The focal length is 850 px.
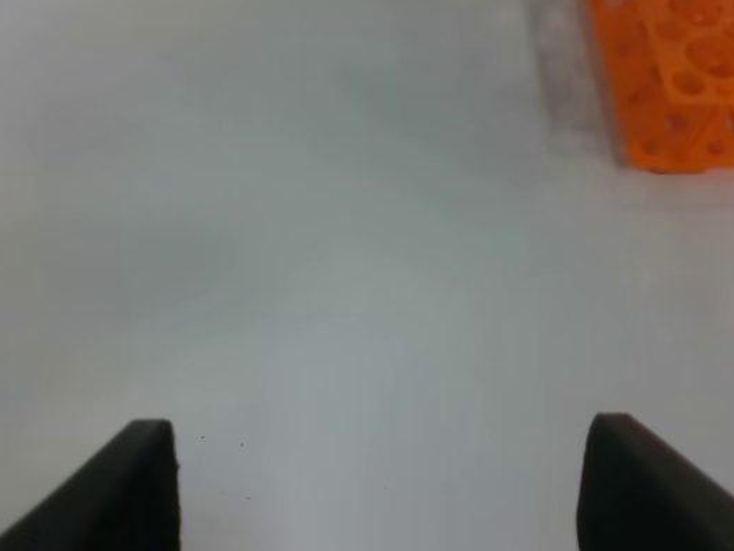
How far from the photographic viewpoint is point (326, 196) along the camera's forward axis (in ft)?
1.385

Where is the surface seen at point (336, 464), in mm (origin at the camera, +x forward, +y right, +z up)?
(348, -13, -78)

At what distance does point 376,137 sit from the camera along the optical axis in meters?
0.446

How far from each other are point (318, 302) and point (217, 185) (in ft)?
0.272

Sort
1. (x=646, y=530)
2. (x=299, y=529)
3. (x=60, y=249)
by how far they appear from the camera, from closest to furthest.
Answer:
(x=646, y=530) → (x=299, y=529) → (x=60, y=249)

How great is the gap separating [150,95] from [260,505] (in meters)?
0.227

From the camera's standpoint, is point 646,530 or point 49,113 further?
point 49,113

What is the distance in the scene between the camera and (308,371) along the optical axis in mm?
369

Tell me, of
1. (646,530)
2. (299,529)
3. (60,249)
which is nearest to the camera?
(646,530)

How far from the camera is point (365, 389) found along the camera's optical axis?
0.367 meters

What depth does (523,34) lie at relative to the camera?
49.8cm

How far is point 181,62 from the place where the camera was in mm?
460

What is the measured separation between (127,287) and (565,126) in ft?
0.805

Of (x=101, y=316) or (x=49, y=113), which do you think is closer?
(x=101, y=316)

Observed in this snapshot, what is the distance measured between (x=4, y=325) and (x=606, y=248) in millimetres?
282

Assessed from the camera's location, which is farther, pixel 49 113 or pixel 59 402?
pixel 49 113

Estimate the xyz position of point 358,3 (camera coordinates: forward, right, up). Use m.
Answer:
(0.499, -0.005, 0.160)

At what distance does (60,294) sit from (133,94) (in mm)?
124

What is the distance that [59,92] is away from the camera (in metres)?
0.441

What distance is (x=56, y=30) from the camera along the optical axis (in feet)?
1.524

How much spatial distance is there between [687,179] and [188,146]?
0.853ft

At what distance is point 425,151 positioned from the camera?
44.5cm

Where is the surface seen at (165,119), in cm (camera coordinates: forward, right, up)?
(43.8, -10.4, 8.1)
